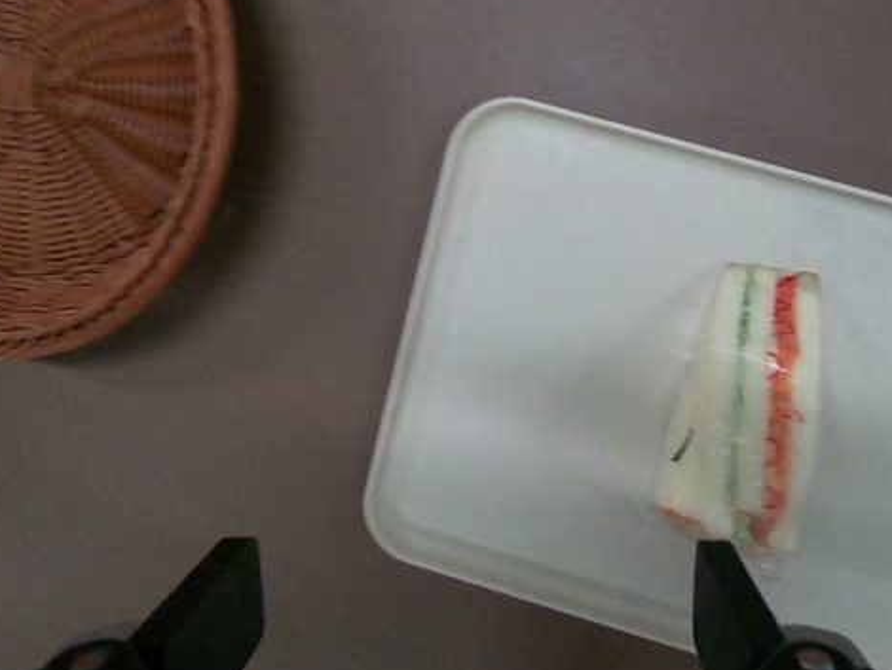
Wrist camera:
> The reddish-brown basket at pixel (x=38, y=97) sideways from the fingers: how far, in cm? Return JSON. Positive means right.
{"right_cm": -26.1}
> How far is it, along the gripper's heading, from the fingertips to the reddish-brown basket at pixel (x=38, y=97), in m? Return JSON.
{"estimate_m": 0.265}
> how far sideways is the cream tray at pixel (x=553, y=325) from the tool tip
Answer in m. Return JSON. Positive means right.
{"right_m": 0.022}
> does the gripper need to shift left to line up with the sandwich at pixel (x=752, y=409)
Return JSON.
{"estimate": false}
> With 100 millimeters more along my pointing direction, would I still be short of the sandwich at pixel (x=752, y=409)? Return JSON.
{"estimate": true}
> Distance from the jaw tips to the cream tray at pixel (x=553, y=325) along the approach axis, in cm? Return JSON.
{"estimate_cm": 24.2}
